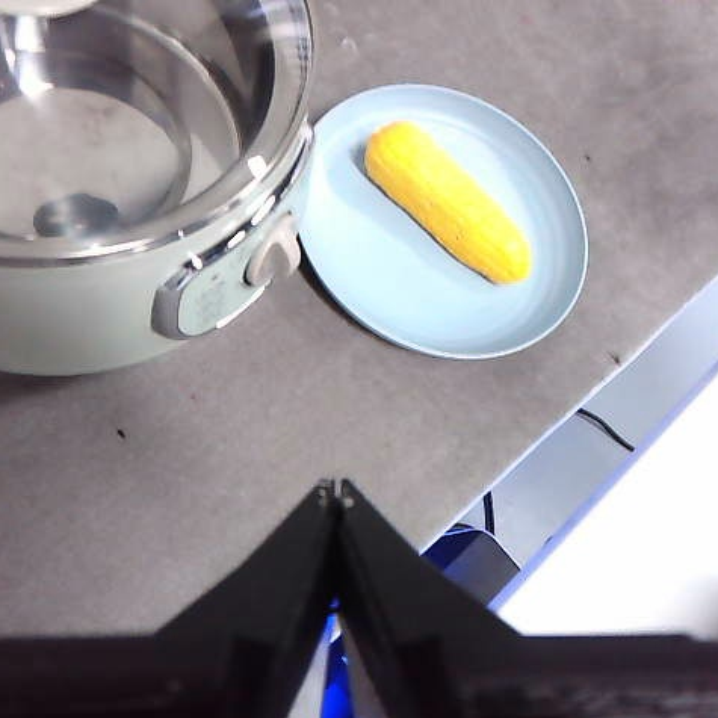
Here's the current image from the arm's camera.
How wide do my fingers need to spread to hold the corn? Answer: About 0.044 m, judging by the image.
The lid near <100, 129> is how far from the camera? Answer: Its depth is about 0.405 m.
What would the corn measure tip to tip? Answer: Best guess, 0.135 m.
